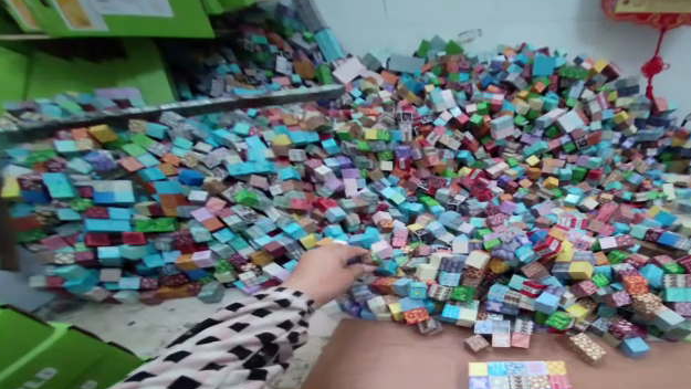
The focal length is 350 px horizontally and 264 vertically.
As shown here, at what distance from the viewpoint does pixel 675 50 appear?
87.9 centimetres

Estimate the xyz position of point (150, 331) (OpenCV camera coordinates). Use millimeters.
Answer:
(-256, 248, 524)

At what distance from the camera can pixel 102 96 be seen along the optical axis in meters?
0.785

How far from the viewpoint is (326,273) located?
1.236ft

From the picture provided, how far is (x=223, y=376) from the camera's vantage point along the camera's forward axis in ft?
0.795

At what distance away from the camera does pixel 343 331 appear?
0.426 m

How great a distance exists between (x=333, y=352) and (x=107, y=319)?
35.2 centimetres

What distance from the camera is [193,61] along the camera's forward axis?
939 mm

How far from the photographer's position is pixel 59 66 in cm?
83.9

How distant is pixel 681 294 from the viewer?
27.3 centimetres

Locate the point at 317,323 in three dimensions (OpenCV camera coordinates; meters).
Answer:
(-0.040, 0.219, 0.449)

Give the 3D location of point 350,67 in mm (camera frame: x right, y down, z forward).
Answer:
(34, -374, 1004)

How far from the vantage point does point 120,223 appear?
1.889 ft
